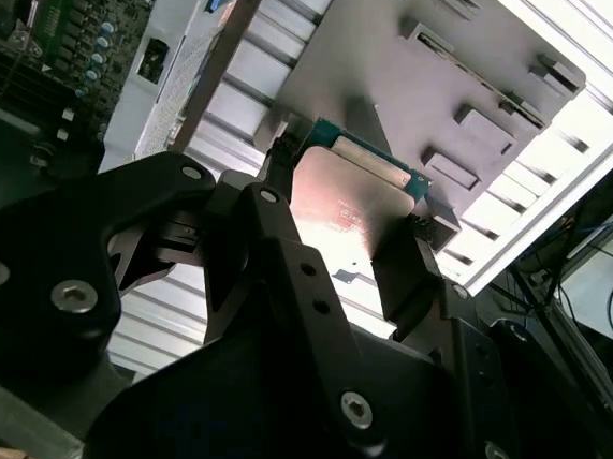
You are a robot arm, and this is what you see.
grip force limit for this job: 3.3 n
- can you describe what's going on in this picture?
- a black gripper is holding a computer chip with a shiny metal lid and a green edge. below it there's a grey plate with raised blocks and slots, sitting on a ridged light surface. a green circuit board shows in the top left corner and some dark cables are on the right.
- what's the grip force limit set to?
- the grip force limit is 3.3 n.
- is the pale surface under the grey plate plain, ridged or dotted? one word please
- ridged
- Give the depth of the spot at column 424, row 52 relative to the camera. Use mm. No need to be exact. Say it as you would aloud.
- three hundred forty-seven millimetres
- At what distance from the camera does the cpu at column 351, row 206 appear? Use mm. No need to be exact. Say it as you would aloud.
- one hundred forty-eight millimetres
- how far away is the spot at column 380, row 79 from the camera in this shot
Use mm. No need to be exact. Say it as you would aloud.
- three hundred sixty millimetres
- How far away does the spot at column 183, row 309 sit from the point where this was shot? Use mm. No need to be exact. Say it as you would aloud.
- five hundred sixteen millimetres
